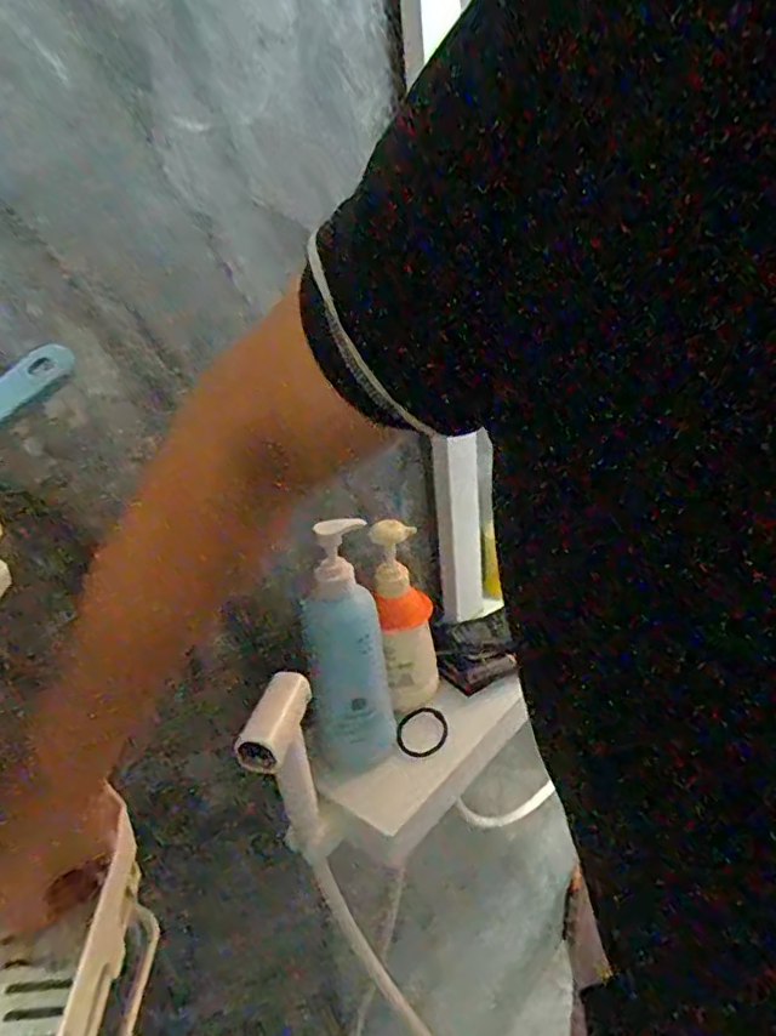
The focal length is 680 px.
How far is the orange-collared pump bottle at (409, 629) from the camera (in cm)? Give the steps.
Edge pixels: (389, 519), (421, 707)
Physical span ~ 17.9 cm
Span in the image = sqrt((421 - 389)**2 + (707 - 519)**2) = 191 px
Depth = focal length * physical span / span in the image = 680 * 17.9 / 191 = 63.7 cm
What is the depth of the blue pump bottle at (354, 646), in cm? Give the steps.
Edge pixels: (324, 520), (363, 771)
Physical span ~ 21.2 cm
Span in the image = sqrt((363 - 324)**2 + (771 - 520)**2) = 254 px
Depth = focal length * physical span / span in the image = 680 * 21.2 / 254 = 56.8 cm
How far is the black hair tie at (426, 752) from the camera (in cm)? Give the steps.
Edge pixels: (395, 732), (448, 732)
Physical span ~ 5.0 cm
Span in the image = 448 - 395 = 53 px
Depth = focal length * physical span / span in the image = 680 * 5.0 / 53 = 64.2 cm
